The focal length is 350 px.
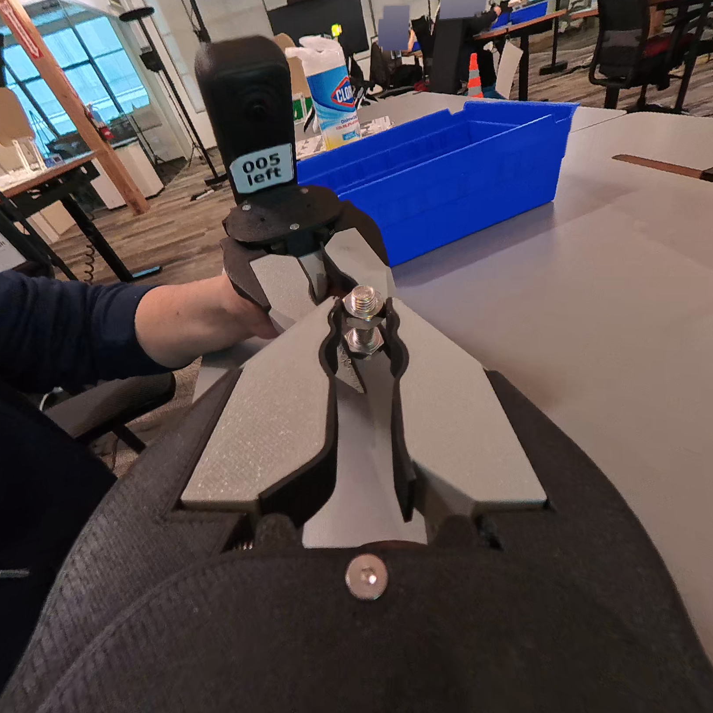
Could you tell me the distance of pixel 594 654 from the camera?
1.76 inches

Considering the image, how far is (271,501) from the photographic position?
66mm

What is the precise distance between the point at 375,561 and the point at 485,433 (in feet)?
0.120

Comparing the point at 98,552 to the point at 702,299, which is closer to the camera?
the point at 98,552

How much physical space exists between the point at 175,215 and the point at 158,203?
0.975m

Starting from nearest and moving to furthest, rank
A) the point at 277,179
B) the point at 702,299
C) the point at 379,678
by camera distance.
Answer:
the point at 379,678 → the point at 277,179 → the point at 702,299

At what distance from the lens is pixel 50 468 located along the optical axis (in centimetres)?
29.5

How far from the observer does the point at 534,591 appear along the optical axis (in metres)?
0.050

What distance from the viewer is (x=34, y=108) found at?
4549 millimetres

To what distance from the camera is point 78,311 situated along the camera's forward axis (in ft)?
1.161

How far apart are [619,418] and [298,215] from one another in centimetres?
22.9

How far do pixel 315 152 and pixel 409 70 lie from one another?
4795 mm

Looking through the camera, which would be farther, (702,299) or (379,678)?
(702,299)

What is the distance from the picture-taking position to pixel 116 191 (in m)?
4.748

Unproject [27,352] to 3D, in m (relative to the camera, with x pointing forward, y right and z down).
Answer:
(0.334, -0.301, -0.006)

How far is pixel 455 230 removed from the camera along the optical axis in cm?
39.9

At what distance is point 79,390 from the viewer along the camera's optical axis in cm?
122.8

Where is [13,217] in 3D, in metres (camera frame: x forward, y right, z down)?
(1.571, -1.514, -0.628)

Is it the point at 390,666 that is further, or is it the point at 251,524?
the point at 251,524

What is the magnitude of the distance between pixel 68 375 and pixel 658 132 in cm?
83.2

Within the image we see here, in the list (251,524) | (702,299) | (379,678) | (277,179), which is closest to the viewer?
(379,678)

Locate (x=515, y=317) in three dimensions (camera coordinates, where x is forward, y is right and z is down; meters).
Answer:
(0.293, 0.136, -0.035)

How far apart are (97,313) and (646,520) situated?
0.460 meters
